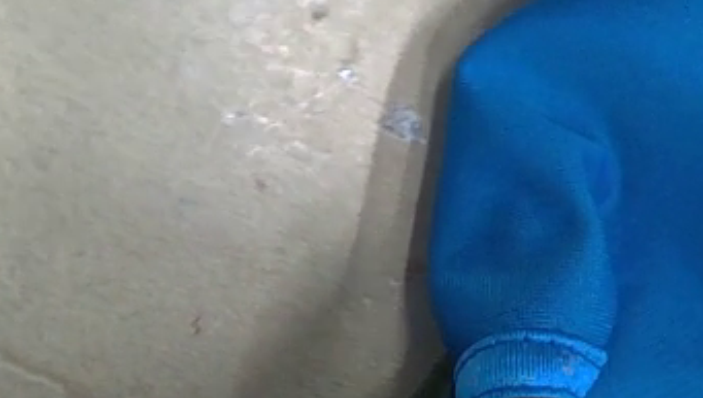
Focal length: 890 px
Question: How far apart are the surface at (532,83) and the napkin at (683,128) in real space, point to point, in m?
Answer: approx 0.026 m

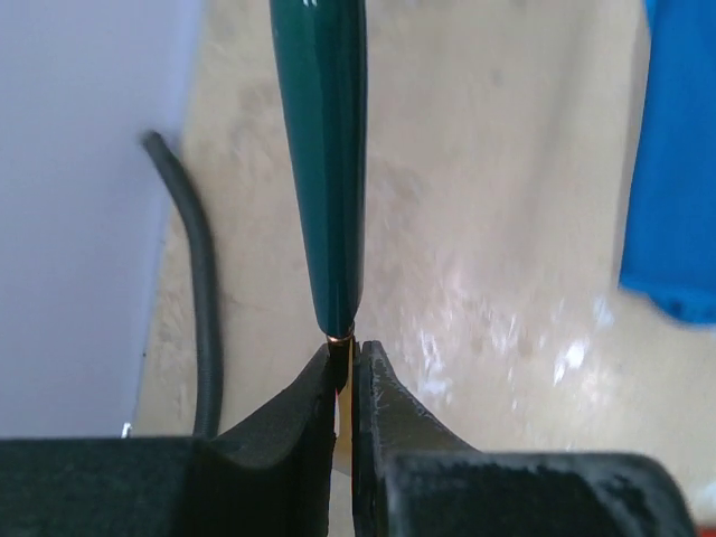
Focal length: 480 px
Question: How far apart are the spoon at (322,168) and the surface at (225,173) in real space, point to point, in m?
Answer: approx 0.441 m

